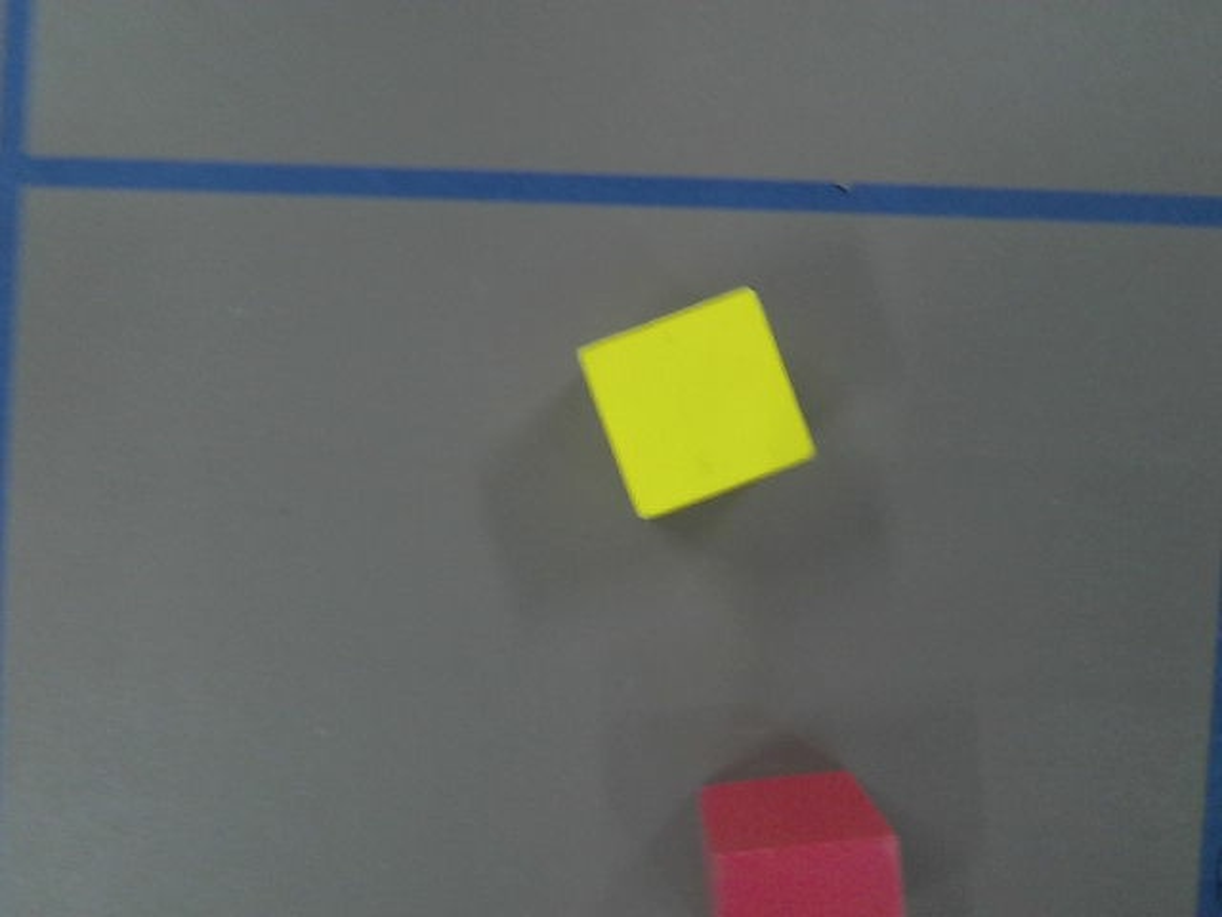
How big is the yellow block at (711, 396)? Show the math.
True span ≈ 5.0 cm
Edges: (608, 435), (785, 369)
Span in pixels = √((785 − 608)² + (435 − 369)²) = 189 px
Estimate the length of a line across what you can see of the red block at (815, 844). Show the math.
True span ≈ 5.1 cm
Edges: (707, 844), (896, 844)
Span in pixels = 896 − 707 = 189 px
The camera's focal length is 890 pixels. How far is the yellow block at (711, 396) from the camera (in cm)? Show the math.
Distance = focal length × true span / span in pixels = 890 × 5.0 / 189 = 23.5 cm
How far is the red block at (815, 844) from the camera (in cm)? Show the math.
Distance = focal length × true span / span in pixels = 890 × 5.1 / 189 = 24.0 cm
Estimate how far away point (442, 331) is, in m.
0.286
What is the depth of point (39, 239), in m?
0.286
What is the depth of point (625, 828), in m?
0.289
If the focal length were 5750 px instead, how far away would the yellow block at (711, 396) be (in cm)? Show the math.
Distance = focal length × true span / span in pixels = 5750 × 5.0 / 189 = 152.1 cm
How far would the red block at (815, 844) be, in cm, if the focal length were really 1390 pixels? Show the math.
Distance = focal length × true span / span in pixels = 1390 × 5.1 / 189 = 37.5 cm
